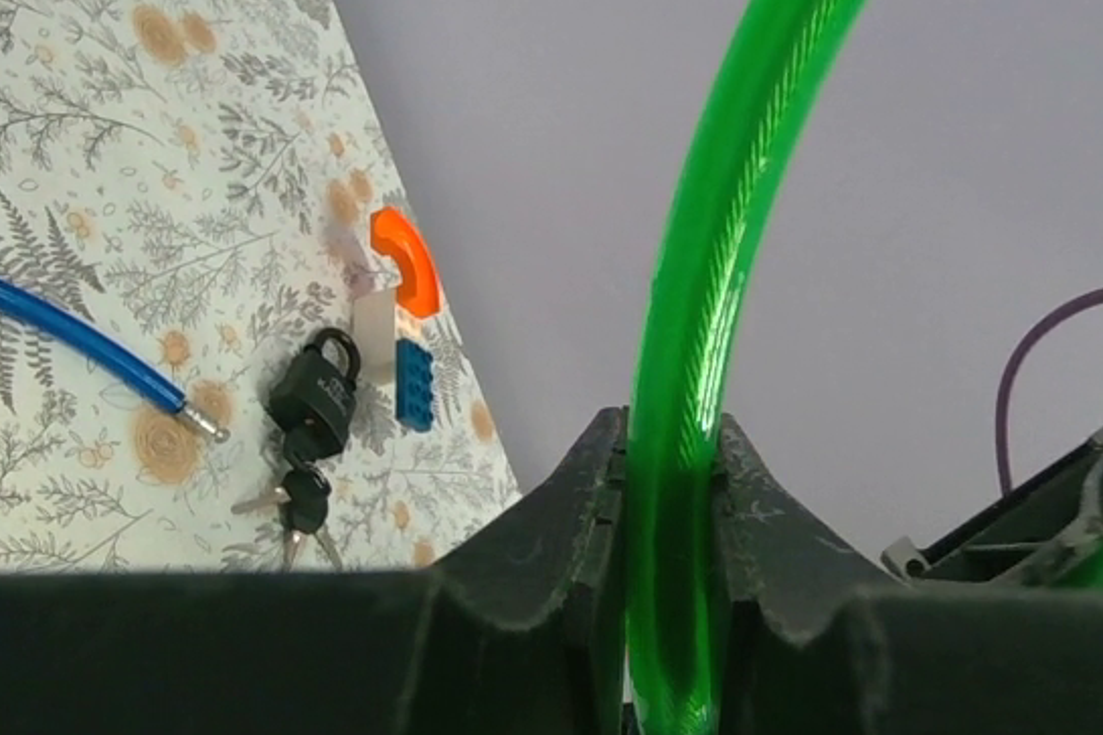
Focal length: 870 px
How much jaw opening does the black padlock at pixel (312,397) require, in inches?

Around 2.1 in, I'd say.

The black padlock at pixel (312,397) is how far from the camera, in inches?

I'd say 21.6 in.

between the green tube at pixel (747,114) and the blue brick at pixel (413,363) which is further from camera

That would be the blue brick.

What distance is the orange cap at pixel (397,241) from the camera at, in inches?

Its depth is about 25.9 in.

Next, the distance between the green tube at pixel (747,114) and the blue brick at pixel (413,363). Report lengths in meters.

I get 0.577 m.

